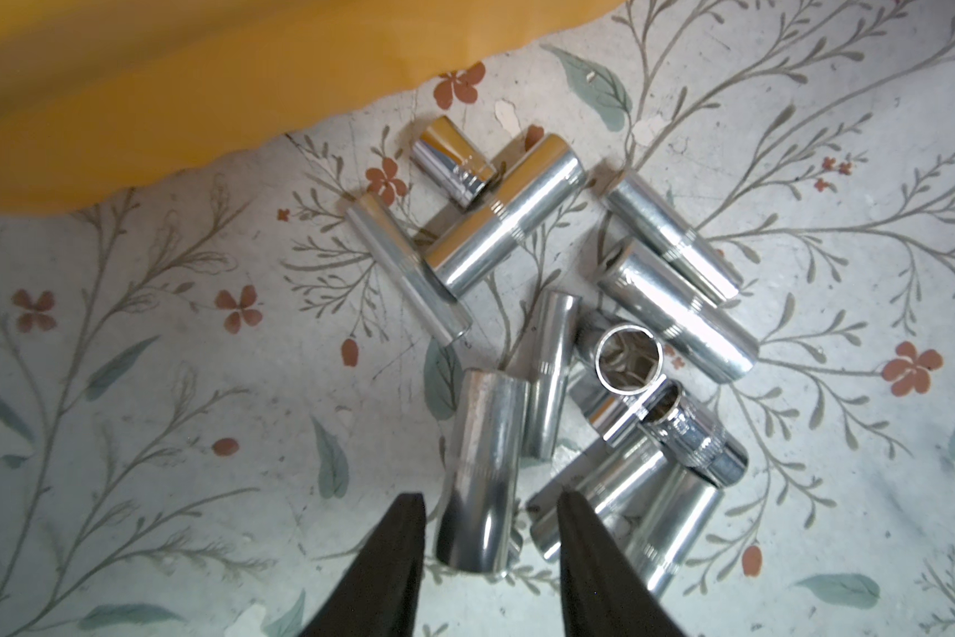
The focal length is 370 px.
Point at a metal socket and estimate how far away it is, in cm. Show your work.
Pixel: (445, 316)
Endpoints: (354, 201), (459, 336)
Size in pixels = √((459 - 354)² + (336 - 201)²) = 171 px
Real size ≈ 4.8 cm
Depth = focal length · real size / size in pixels = 370 · 4.8 / 171 = 10.4 cm
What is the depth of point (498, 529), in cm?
10.1
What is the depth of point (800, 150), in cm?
11.3
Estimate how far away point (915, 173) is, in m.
0.114
